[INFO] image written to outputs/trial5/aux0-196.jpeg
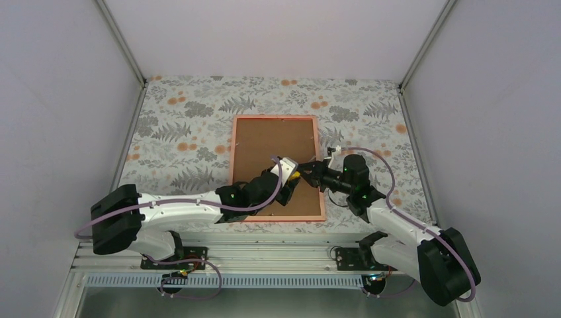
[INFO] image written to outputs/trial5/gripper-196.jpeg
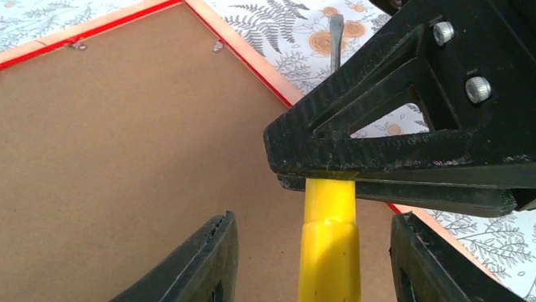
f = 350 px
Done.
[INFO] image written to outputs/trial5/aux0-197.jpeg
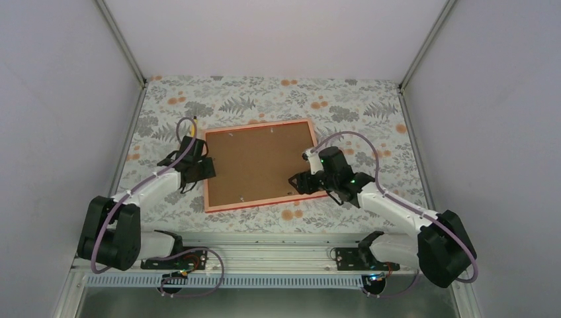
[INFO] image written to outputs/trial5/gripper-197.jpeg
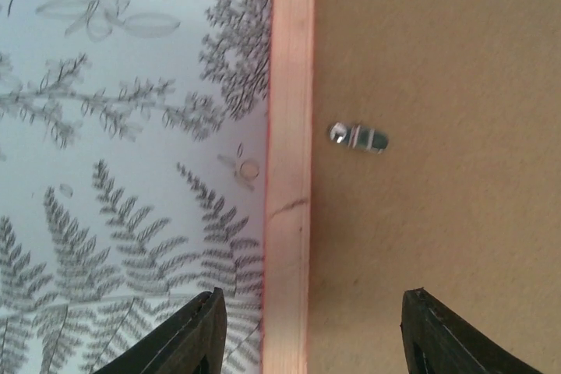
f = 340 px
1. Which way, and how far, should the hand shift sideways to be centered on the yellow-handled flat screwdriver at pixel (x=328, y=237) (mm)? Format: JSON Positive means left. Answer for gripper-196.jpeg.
{"left_mm": -4}
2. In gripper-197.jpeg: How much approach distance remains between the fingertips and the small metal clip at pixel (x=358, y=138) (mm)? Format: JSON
{"estimate_mm": 55}
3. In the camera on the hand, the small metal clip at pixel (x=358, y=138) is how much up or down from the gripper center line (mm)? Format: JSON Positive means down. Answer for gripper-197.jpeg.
{"down_mm": -33}
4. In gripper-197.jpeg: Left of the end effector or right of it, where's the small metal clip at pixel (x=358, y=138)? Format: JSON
{"estimate": "right"}
